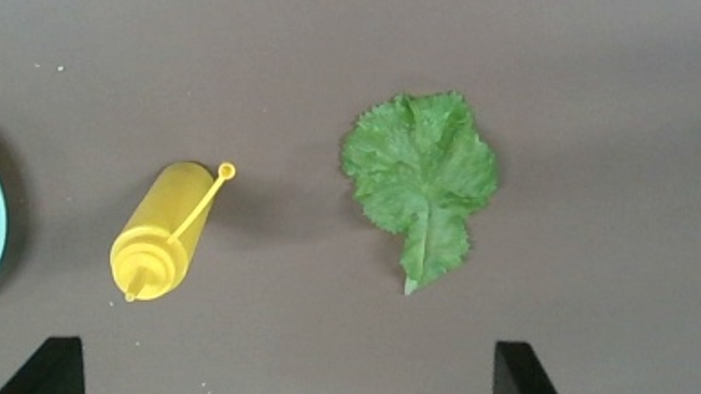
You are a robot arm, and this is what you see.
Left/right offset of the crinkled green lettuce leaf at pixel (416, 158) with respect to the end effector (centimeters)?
Right 7.3 cm.

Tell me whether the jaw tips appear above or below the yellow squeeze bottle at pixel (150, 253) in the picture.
Below.

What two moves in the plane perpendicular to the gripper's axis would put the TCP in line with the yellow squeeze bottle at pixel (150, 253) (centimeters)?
Left 10.2 cm; down 6.1 cm.

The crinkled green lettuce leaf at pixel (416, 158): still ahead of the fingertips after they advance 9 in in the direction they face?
Yes.

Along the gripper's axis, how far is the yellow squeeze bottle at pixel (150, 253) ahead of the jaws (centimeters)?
25.1 cm.

